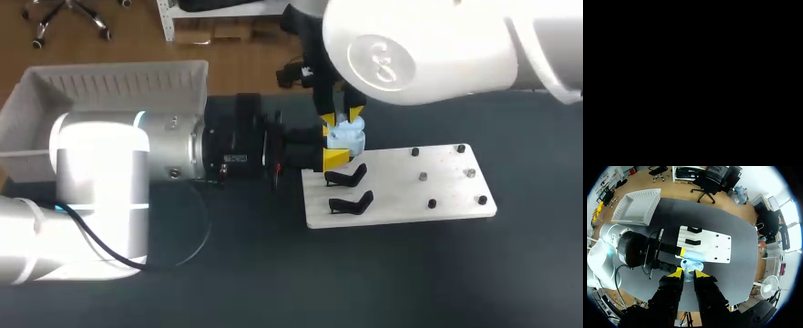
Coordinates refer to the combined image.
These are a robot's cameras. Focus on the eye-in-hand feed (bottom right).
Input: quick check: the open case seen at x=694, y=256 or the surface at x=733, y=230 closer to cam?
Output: The open case seen at x=694, y=256.
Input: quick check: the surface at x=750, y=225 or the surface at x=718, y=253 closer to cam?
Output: The surface at x=718, y=253.
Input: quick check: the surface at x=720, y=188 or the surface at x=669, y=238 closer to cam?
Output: The surface at x=669, y=238.
